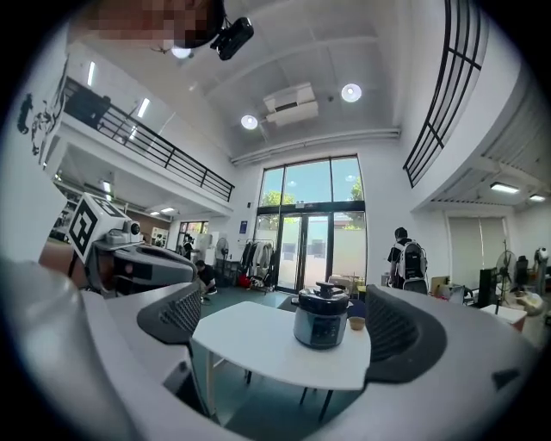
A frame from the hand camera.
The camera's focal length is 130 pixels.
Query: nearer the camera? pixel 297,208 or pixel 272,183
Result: pixel 297,208
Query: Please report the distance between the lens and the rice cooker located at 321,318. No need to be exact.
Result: approximately 52 centimetres
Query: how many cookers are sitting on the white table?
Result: there's just one cooker on the white table.
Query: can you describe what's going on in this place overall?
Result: it's a tall, bright indoor workspace with big glass doors at the back and railed upper levels on both sides. a white table with a kitchen appliance on it stands in front of the gripper. there are people, clothes on a rack and assorted equipment further back.
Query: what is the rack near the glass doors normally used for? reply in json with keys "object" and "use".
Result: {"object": "clothes rack", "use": "hanging up clothes"}
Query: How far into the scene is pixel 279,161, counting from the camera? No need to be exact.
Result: approximately 561 centimetres
